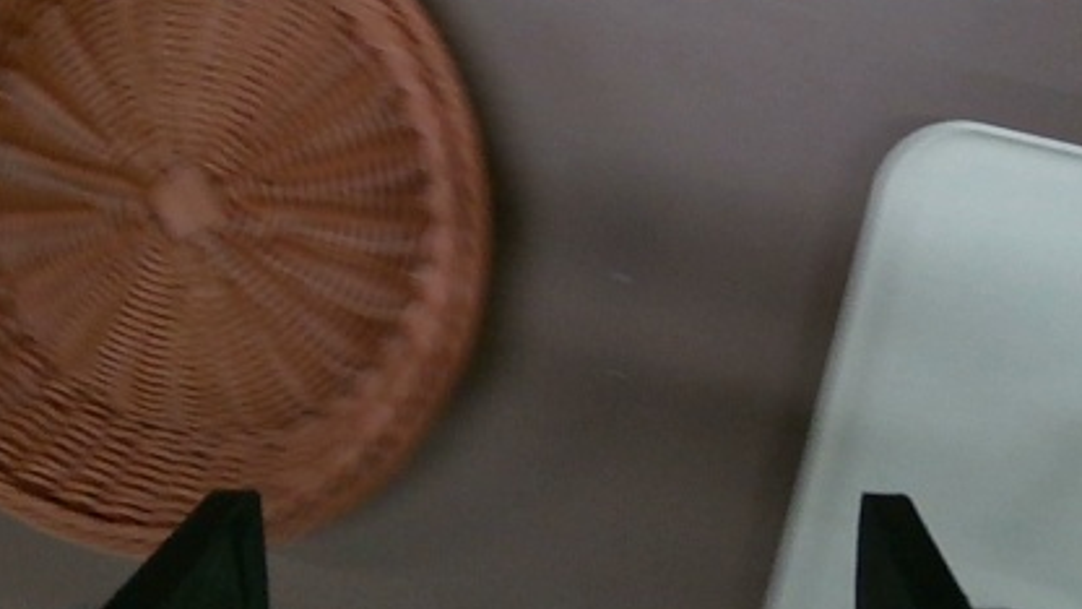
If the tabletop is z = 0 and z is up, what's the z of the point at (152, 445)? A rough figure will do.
Its height is 2 cm.
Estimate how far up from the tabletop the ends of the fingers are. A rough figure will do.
The tips are 27 cm up.
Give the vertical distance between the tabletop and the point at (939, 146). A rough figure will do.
It's 0 cm up.
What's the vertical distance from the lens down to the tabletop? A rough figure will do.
The camera is at 43 cm.
